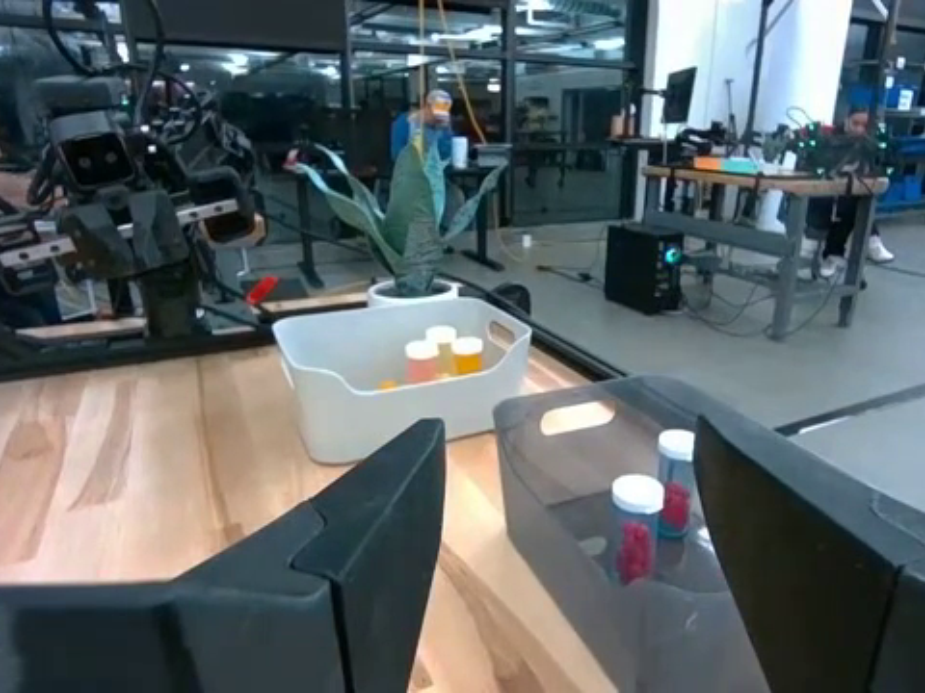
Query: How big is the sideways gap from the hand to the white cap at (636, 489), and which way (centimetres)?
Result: right: 4.6 cm
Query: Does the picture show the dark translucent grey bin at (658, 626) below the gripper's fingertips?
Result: yes
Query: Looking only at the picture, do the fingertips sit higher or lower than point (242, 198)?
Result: lower
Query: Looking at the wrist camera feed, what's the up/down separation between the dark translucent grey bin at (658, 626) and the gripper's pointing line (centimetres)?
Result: down: 13.6 cm
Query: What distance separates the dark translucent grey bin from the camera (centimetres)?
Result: 24.7 cm
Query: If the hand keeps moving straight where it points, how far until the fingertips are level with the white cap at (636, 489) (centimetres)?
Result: 17.6 cm
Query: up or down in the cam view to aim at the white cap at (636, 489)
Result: down
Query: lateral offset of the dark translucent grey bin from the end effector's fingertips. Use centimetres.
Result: right: 4.2 cm
